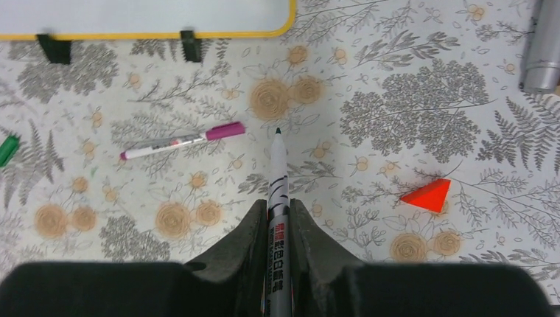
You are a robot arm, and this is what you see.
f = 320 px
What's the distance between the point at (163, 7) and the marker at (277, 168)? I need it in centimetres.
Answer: About 23.7 cm.
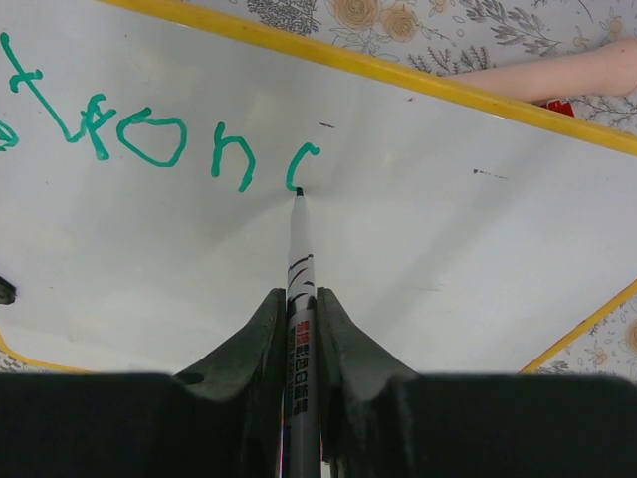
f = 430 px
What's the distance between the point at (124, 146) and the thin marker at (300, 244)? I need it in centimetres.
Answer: About 8.4 cm.
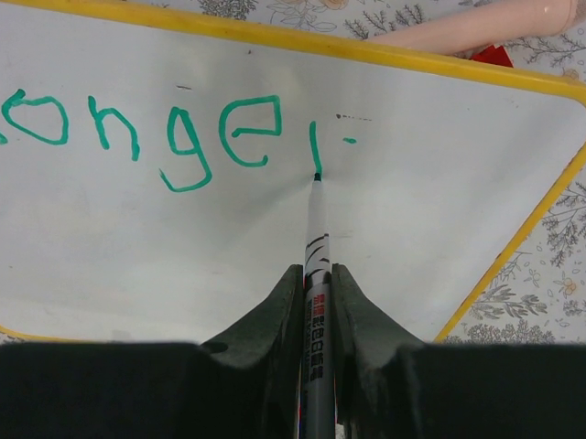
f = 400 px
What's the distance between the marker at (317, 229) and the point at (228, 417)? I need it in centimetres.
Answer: About 11.3 cm.
